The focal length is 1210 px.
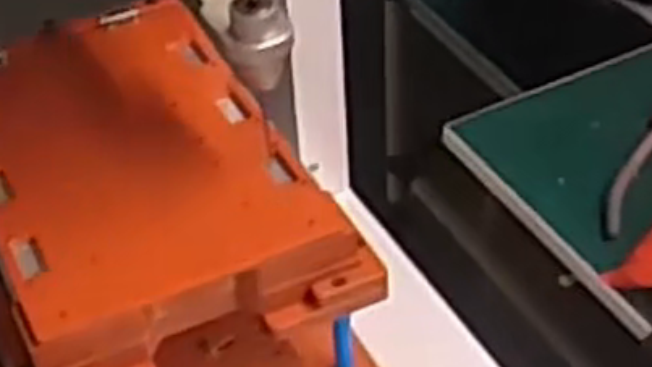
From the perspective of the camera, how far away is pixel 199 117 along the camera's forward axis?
664mm

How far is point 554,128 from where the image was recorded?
85.8cm

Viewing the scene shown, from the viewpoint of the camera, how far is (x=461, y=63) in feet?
5.117

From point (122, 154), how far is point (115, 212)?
4.5 centimetres

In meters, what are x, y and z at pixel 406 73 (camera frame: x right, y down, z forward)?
(0.108, -0.149, 1.652)

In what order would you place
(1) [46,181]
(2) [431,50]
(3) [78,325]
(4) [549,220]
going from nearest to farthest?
(3) [78,325], (1) [46,181], (4) [549,220], (2) [431,50]

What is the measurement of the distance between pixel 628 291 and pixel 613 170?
110 mm

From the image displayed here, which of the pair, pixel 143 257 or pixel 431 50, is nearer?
pixel 143 257

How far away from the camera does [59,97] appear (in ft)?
2.214

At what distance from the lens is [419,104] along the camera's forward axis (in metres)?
1.651

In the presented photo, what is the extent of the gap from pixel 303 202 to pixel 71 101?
0.523ft

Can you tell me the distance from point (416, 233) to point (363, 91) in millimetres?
217

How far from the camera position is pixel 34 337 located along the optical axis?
554 millimetres

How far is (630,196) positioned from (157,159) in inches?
13.18

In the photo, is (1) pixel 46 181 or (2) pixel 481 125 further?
(2) pixel 481 125

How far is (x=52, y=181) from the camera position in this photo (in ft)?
2.042

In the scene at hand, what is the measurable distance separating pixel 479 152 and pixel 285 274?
0.948 ft

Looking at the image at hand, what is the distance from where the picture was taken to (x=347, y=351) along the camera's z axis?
0.663 m

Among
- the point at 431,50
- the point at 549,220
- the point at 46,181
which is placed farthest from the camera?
the point at 431,50

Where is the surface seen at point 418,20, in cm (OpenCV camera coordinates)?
(11.8, -21.0, 157.5)

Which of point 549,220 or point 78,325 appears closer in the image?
point 78,325

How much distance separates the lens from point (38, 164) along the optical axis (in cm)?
63.3

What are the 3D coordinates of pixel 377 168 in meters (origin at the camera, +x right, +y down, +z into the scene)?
(0.075, -0.021, 1.771)
